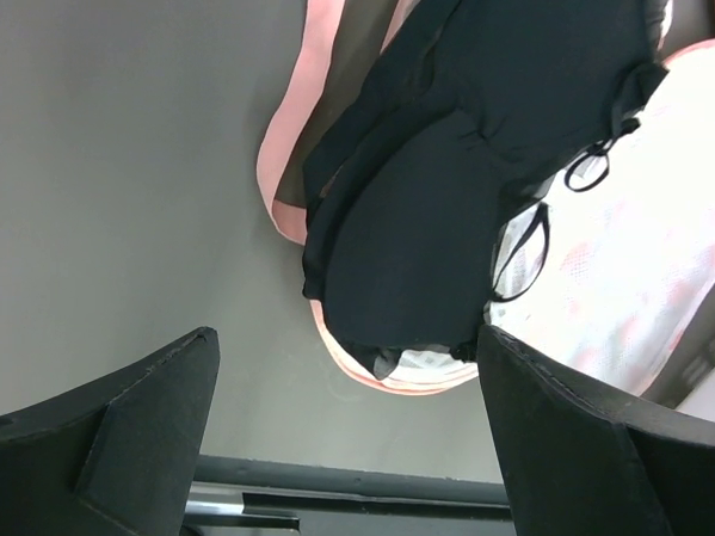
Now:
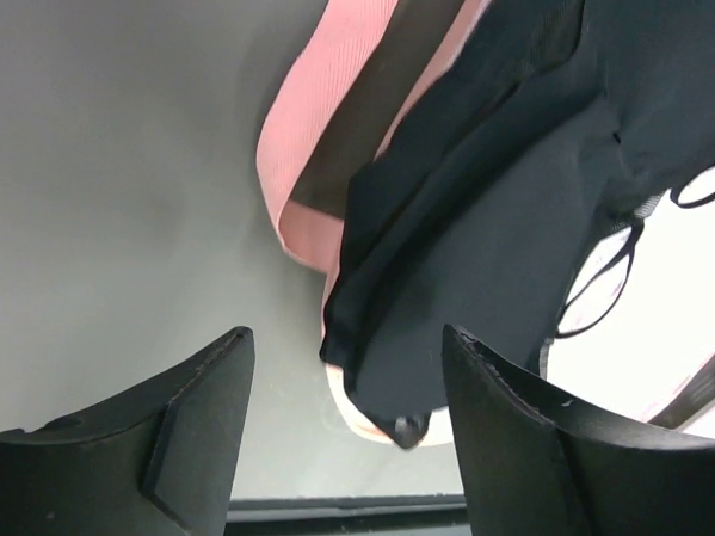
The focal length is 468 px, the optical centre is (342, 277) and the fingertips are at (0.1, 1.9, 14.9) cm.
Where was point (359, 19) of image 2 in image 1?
[310, 79]
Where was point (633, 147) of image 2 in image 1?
[502, 142]
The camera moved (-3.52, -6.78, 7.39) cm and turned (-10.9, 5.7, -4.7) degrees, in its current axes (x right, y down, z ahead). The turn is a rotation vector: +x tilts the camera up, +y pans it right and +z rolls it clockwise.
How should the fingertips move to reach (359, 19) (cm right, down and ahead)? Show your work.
Same point in image 1: (310, 79)
Lens distortion: small
Corrected for the turn = (310, 79) rotated by (10.9, -5.7, 4.7) degrees = (279, -44)
Shift in x = 279 − 359 = -80 px
Pixels from centre = 279 − 342 = -63 px
Depth = (focal length × move right − pixels from centre × move ahead) / shift = (468 × (-3.52) − (-63) × 7.39) / (-80) = (-1647.36 − (-465.57)) / (-80) = -1181.79 / (-80) = 14.8 cm
Right of the camera = (x − centre x) × depth / focal length = (359 − 342) × 14.8 / 468 = 0.5 cm
Down from the camera = (y − centre y) × depth / focal length = (19 − 277) × 14.8 / 468 = -8.2 cm
Offset = (right, down, depth) − fingertips = (0.5, -8.2, 14.8) − (0.1, 1.9, 14.9) = (0.4, -10.1, -0.1) cm
Between the fingers? no
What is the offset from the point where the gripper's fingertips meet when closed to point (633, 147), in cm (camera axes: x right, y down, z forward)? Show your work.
Same point in image 1: (502, 142)
Lens distortion: small
Corrected for the turn = (502, 142) rotated by (10.9, -5.7, 4.7) degrees = (476, 57)
Shift in x = 476 − 633 = -157 px
Pixels from centre = 476 − 342 = 134 px
Depth = (focal length × move right − pixels from centre × move ahead) / shift = (468 × (-3.52) − 134 × 7.39) / (-157) = (-1647.36 − 990.26) / (-157) = -2637.62 / (-157) = 16.8 cm
Right of the camera ≈ 10.6 cm
Down from the camera ≈ -4.7 cm
Offset = (right, down, depth) − fingertips = (10.6, -4.7, 16.8) − (0.1, 1.9, 14.9) = (10.5, -6.6, 1.9) cm
Between the fingers? no
